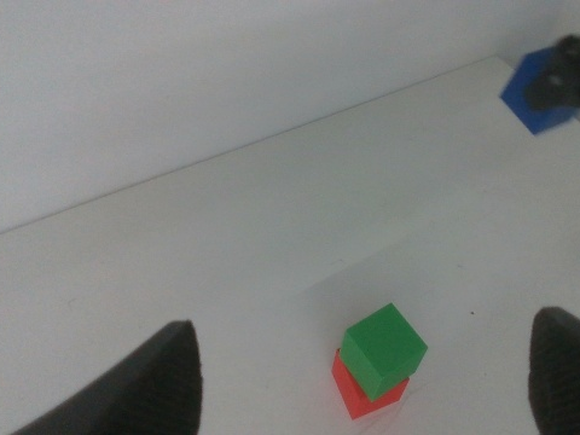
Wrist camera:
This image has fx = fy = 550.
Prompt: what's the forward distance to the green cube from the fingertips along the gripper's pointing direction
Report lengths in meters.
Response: 0.267 m forward.

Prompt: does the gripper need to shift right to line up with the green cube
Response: Yes.

